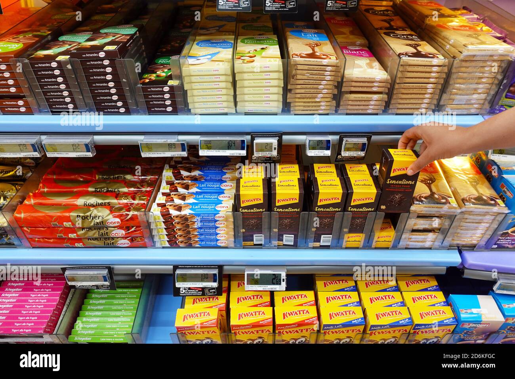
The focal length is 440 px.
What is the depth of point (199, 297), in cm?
77.3
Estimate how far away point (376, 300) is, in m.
0.76
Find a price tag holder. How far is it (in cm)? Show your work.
Position in the image: (89, 277)
Edges: (63, 272), (113, 279)
Size in the image = √((113 - 63)² + (279 - 272)²) = 50 px
Physical size ≈ 8.5 cm
Distance from the camera = focal length · physical size / size in the image = 440 · 8.5 / 50 = 74.8 cm
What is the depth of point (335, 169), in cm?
68.5
